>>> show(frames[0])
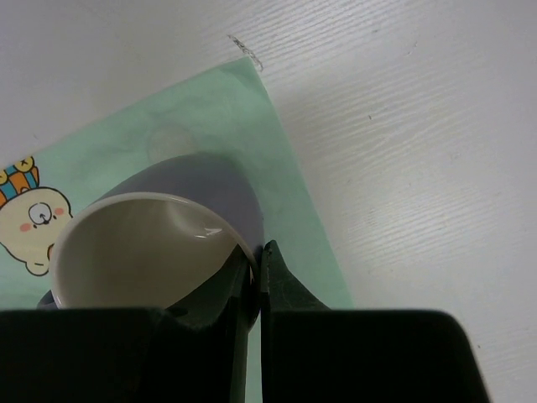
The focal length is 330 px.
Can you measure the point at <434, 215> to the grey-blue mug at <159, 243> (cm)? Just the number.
18.2
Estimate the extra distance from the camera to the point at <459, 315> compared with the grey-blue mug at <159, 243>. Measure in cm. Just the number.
6.9
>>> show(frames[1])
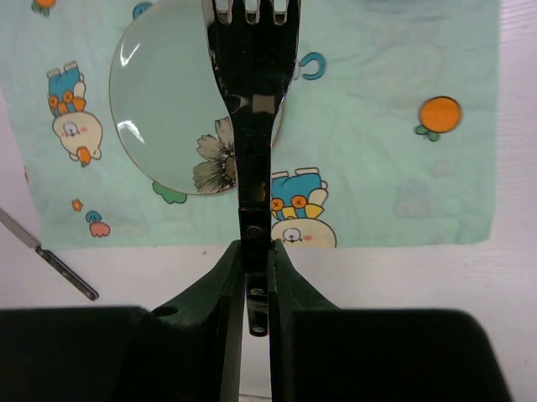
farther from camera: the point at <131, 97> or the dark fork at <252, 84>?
point at <131, 97>
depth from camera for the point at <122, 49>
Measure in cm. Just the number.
36.2
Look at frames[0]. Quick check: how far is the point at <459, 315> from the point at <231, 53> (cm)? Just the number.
25.4
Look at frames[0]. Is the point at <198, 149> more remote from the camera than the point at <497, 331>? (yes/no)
no
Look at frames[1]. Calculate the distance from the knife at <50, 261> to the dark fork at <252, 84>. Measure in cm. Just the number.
49.6
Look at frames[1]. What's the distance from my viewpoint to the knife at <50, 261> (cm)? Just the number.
46.9
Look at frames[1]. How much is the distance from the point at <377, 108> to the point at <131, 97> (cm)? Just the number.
26.7
